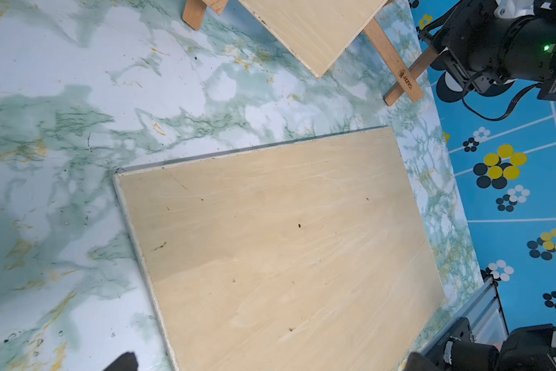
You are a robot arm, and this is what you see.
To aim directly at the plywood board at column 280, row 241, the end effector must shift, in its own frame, down.
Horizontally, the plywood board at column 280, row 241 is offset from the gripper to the right.
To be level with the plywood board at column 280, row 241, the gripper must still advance 18.4 centimeters.
